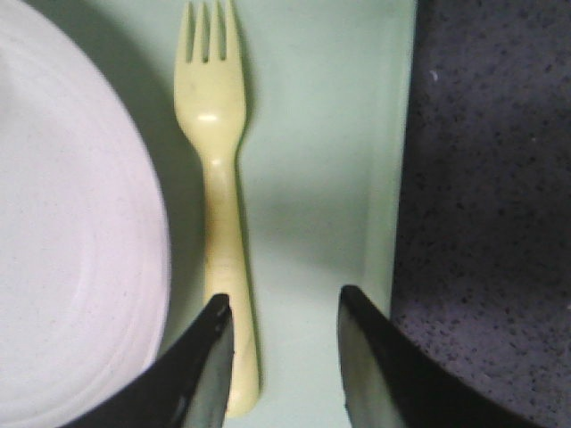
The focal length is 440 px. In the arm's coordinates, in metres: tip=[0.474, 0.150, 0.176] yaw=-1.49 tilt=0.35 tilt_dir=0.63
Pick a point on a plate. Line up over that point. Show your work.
Plate: pixel (84, 250)
Going straight down, the gripper lands at: (319, 277)
Offset right in the image ≈ -0.092 m
Offset up in the image ≈ 0.011 m
Image right, in the arm's axes = (cos(yaw), sin(yaw)) = (cos(-1.49), sin(-1.49)) = (0.081, -0.997)
Image up, in the arm's axes = (-sin(yaw), cos(yaw)) = (0.997, 0.081)
Move = offset right · image right + offset up · image up = -0.092 · (0.081, -0.997) + 0.011 · (0.997, 0.081) = (0.004, 0.093) m
New position = tip + move = (0.474, 0.150) + (0.004, 0.093) = (0.478, 0.243) m
Length of the move = √(0.004² + 0.093²) = 0.093 m
Already lined up (within 0.02 m)? 0.093 ≥ 0.02, so no
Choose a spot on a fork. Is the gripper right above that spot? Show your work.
Fork: pixel (209, 78)
Going straight down, the gripper lands at: (319, 277)
Offset right in the image ≈ -0.038 m
Offset up in the image ≈ 0.076 m
Image right, in the arm's axes = (cos(yaw), sin(yaw)) = (cos(-1.49), sin(-1.49)) = (0.081, -0.997)
Image up, in the arm's axes = (-sin(yaw), cos(yaw)) = (0.997, 0.081)
Move = offset right · image right + offset up · image up = -0.038 · (0.081, -0.997) + 0.076 · (0.997, 0.081) = (0.073, 0.044) m
New position = tip + move = (0.474, 0.150) + (0.073, 0.044) = (0.547, 0.194) m
Length of the move = √(0.073² + 0.044²) = 0.085 m
Lined up (within 0.02 m)? 0.085 ≥ 0.02, so no
